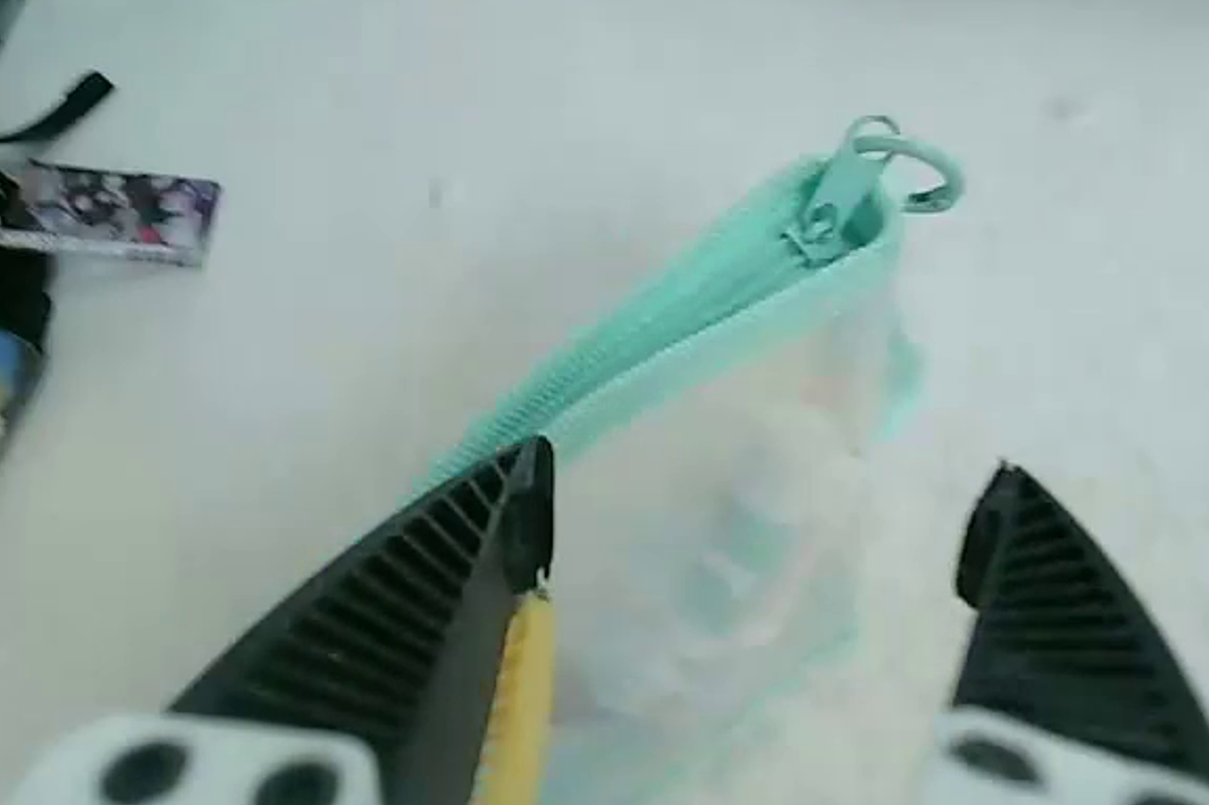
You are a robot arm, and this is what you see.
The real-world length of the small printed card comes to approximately 95 mm.
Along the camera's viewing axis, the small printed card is 499 mm out.
